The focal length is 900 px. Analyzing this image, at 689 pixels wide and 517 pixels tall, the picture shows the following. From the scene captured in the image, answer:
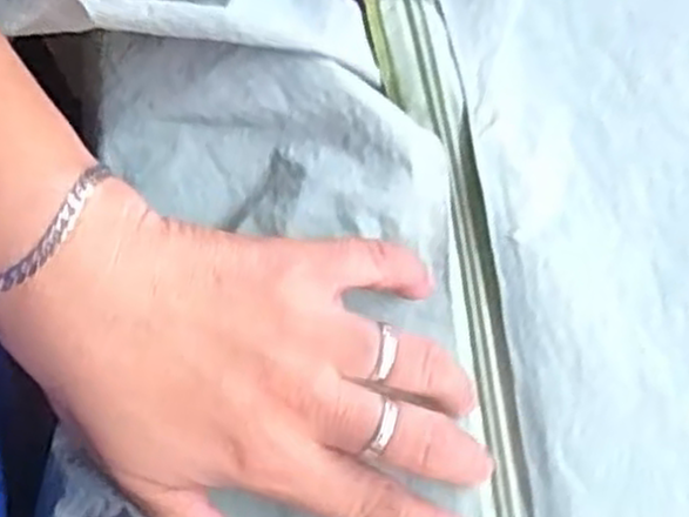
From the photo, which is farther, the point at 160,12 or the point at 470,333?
the point at 470,333

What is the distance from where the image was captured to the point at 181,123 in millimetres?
302

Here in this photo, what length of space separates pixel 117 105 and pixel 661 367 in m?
0.197

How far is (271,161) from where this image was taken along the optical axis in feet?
0.987

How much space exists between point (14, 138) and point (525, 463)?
18.7 centimetres

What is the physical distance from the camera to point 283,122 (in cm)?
29.6

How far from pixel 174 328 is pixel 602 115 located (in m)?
0.173

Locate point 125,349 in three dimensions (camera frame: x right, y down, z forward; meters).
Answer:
(-0.061, 0.025, 0.243)

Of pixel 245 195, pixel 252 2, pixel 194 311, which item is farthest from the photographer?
pixel 245 195

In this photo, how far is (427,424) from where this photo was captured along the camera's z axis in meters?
0.259

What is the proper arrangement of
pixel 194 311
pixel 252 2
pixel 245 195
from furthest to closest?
pixel 245 195
pixel 252 2
pixel 194 311

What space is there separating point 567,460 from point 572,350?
3.5 cm

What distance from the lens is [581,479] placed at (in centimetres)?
29.2

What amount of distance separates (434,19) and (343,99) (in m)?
0.046

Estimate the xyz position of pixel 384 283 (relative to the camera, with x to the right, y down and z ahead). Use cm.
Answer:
(1.1, 0.8, 27.2)

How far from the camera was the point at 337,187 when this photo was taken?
288mm

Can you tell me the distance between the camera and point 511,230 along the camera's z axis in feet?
0.995

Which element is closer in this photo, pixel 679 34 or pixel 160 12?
pixel 160 12

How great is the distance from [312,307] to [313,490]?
0.054 meters

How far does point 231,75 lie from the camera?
0.963 feet

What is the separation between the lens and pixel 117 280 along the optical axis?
0.794 feet

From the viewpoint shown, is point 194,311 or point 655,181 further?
point 655,181

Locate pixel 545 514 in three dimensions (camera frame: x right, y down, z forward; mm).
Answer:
(63, 82, 292)
